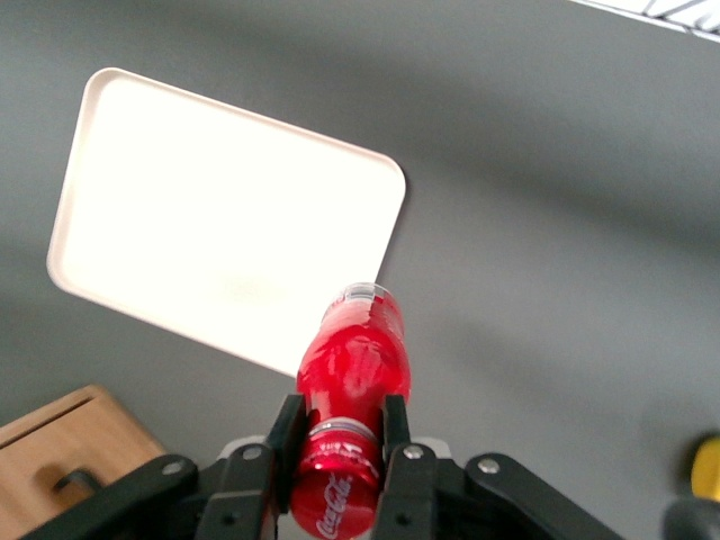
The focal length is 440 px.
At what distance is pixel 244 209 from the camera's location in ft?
1.58

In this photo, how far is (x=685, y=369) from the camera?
0.46m

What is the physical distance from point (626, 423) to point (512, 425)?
0.12 meters

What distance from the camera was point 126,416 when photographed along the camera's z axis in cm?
51.5

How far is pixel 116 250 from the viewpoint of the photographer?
0.50 meters

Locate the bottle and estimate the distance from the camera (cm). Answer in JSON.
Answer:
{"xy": [354, 360], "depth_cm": 15.5}

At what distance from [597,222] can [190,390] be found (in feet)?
1.62

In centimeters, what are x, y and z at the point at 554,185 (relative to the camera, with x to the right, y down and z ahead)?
(19.7, -8.9, 45.0)

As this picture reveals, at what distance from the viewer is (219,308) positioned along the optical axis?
497 millimetres

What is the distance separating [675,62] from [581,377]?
33.4 cm

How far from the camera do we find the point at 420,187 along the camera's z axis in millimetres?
460

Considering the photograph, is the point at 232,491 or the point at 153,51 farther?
the point at 153,51

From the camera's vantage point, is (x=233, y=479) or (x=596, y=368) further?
(x=596, y=368)

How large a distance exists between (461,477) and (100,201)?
525mm

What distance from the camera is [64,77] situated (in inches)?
18.86

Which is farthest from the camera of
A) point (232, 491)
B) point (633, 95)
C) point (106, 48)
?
point (106, 48)

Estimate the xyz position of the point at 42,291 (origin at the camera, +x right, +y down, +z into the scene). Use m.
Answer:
(-0.387, 0.025, 0.514)

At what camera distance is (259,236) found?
0.48 metres
